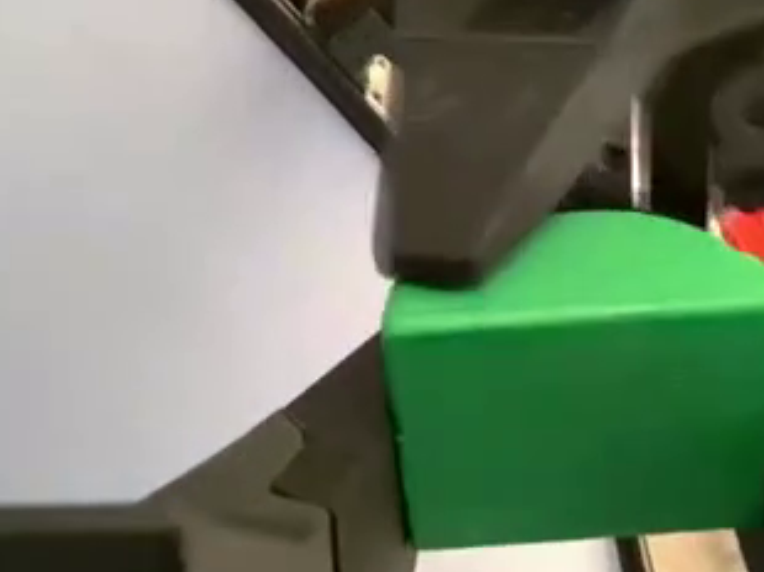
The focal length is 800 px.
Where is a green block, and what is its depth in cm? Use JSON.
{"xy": [590, 375], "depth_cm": 7.5}
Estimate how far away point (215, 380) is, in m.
0.308
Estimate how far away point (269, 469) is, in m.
0.062
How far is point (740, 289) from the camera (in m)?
0.076
